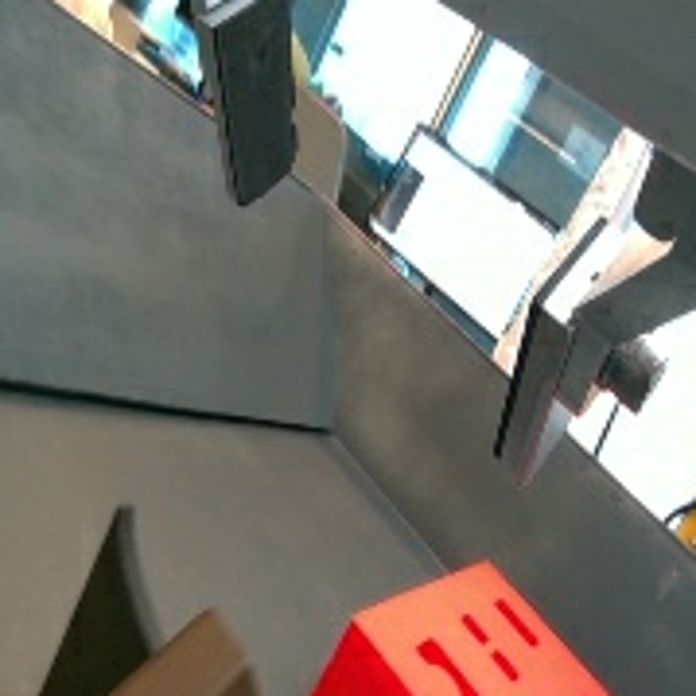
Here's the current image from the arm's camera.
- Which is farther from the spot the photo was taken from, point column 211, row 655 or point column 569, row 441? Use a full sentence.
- In this photo, of point column 211, row 655 and point column 569, row 441, the more distant one is point column 569, row 441.
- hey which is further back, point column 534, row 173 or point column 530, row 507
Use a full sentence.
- Of point column 534, row 173 and point column 530, row 507, the more distant from the viewpoint is point column 534, row 173.
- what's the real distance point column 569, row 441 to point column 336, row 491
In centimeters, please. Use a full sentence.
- The distance separating point column 569, row 441 and point column 336, row 491 is roughly 22cm.
